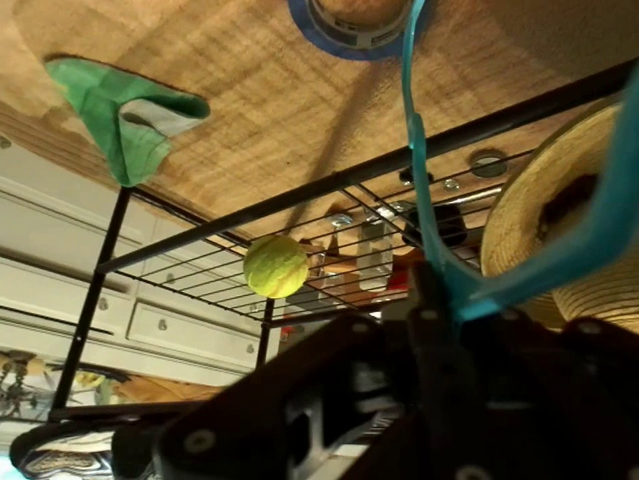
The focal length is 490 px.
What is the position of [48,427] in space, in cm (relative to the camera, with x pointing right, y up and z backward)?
(-26.0, -18.0, -48.8)

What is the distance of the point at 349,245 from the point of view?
2.674 feet

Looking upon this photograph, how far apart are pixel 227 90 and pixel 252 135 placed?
0.08 metres

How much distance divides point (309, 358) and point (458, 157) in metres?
0.51

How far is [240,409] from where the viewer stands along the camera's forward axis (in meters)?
0.09

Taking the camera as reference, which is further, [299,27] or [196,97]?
[196,97]

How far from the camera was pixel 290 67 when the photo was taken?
470 millimetres

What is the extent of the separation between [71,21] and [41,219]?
150.6 centimetres

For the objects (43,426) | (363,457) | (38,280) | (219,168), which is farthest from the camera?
(38,280)

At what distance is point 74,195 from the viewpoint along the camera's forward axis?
186.1 centimetres

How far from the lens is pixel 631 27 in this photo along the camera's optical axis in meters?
0.39

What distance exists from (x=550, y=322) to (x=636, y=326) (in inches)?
3.44

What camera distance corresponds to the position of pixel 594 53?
0.41 m

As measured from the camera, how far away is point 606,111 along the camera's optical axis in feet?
0.88

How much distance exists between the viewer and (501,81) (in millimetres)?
457

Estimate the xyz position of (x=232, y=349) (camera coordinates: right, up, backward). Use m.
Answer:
(-0.379, -0.479, -2.172)

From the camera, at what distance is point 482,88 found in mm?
467

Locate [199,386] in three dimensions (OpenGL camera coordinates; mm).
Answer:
(-502, -615, -2087)

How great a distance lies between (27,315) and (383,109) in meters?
1.58

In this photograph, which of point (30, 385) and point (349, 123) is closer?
point (349, 123)

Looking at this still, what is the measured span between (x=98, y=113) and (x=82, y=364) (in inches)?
59.29

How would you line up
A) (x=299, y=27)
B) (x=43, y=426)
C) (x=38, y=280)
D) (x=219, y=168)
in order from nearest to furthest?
(x=299, y=27), (x=43, y=426), (x=219, y=168), (x=38, y=280)

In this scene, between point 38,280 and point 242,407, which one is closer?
point 242,407
